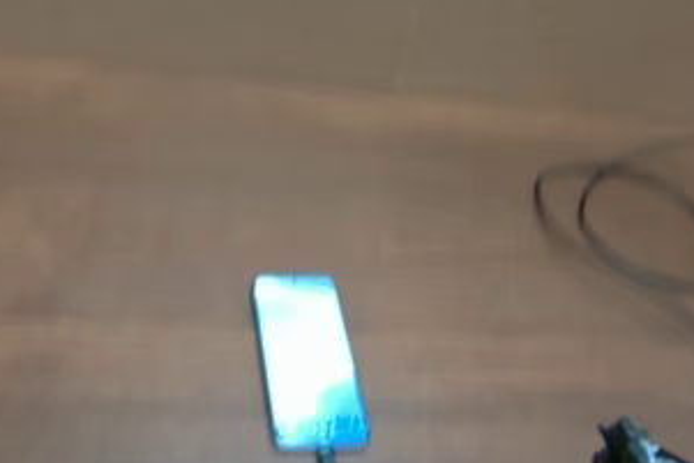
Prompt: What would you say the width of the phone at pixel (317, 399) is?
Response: About 3.0 in, judging by the image.

